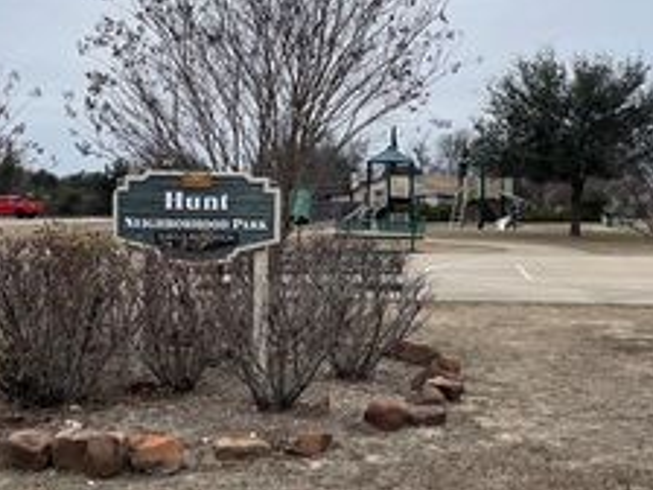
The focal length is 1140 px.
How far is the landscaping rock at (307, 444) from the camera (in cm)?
593.4
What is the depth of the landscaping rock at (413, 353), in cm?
895.3
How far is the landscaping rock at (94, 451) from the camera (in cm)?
547.3
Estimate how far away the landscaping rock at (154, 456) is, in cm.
553.5
